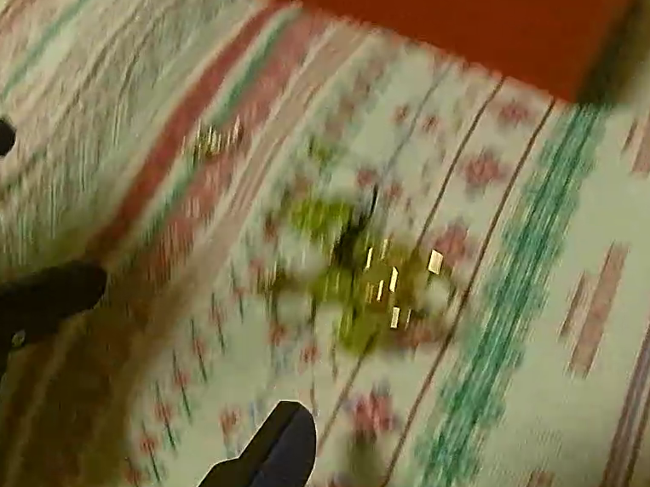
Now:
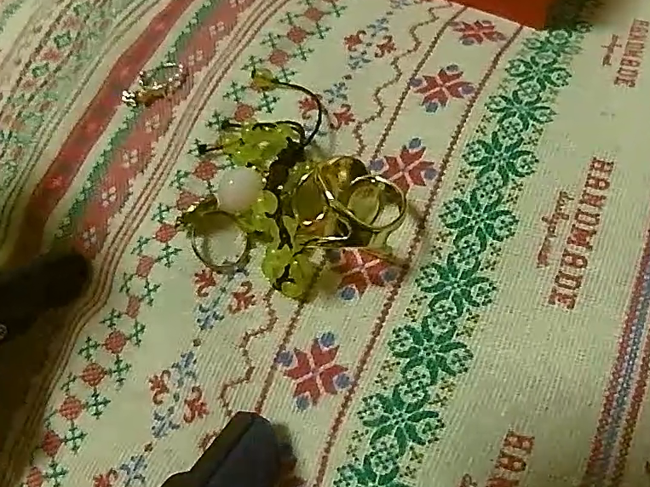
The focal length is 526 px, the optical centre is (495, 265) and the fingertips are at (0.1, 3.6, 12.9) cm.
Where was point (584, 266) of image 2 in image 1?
[599, 338]
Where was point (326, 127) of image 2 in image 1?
[380, 202]
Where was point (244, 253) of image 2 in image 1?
[311, 315]
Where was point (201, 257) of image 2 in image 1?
[272, 316]
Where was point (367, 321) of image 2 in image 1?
[417, 377]
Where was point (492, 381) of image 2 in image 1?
[521, 432]
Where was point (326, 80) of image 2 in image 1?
[378, 155]
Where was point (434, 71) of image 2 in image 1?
[476, 152]
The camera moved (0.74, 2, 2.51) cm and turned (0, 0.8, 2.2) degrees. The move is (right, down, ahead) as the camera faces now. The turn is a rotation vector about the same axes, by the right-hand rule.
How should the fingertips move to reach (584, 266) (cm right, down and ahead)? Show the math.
Match in image 1: (599, 338)
Lens distortion: small
Corrected for the turn = (599, 338) rotated by (0, -0.8, -2.2) degrees = (594, 334)
Parallax in y = 334 − 266 = 68 px
Pixels from centre = 334 − 265 = 69 px
Depth = (focal length × move down − pixels from centre × move ahead) ÷ parallax = (526 × 2 − 69 × 2.51) ÷ 68 = (1052 − 173.19) ÷ 68 = 878.81 ÷ 68 = 12.9 cm
Right of the camera = (x − centre x) × depth ÷ focal length = (584 − 495) × 12.9 ÷ 526 = 2.2 cm
Down from the camera = (y − centre y) × depth ÷ focal length = (266 − 265) × 12.9 ÷ 526 = 0.0 cm
Offset = (right, down, depth) − fingertips = (2.2, 0.0, 12.9) − (0.1, 3.6, 12.9) = (2.1, -3.6, 0.0) cm
Between the fingers? no
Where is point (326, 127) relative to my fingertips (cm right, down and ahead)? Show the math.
Match in image 1: (380, 202)
Lens distortion: too large to triangulate
Depth by eye ≈ 14.1 cm
Right of the camera ≈ -4.8 cm
Down from the camera ≈ -4.0 cm
Offset = (right, down, depth) − fingertips = (-4.8, -4.0, 14.1) − (0.1, 3.6, 12.9) = (-4.9, -7.6, 1.2) cm
Between the fingers? no
